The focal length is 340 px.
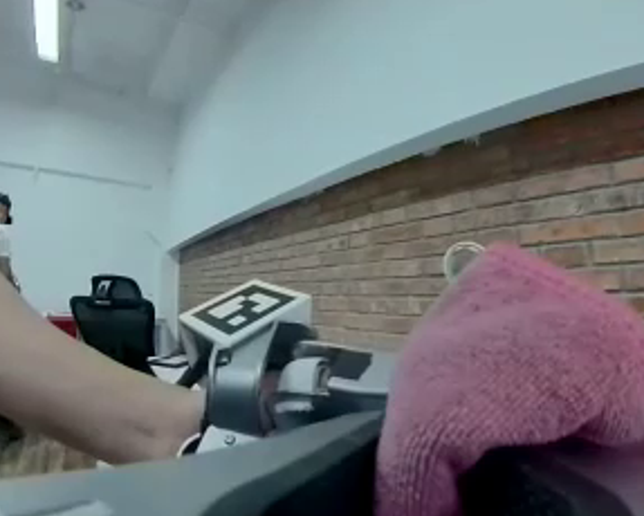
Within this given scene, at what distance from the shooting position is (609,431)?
5.8cm

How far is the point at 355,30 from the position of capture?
115.9 cm

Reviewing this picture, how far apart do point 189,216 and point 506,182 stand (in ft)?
8.995

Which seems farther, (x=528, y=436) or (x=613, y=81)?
(x=613, y=81)

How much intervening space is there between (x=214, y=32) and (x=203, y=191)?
4.854ft

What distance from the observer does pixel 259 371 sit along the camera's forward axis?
153 millimetres

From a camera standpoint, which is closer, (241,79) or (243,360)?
(243,360)

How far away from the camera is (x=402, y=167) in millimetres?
1069

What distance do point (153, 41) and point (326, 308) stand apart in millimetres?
3193

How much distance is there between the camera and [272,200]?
1.624m

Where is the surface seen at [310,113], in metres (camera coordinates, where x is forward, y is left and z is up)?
(1.355, 0.065, 0.589)

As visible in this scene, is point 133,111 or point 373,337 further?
point 133,111

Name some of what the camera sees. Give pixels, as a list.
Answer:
- pink cloth (521,346)

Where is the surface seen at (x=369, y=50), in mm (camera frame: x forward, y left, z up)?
(1069, -129, 724)

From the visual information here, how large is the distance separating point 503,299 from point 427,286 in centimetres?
89.8

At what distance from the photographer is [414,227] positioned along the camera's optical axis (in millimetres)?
1009

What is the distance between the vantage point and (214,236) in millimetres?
2796

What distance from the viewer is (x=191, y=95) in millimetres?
3819
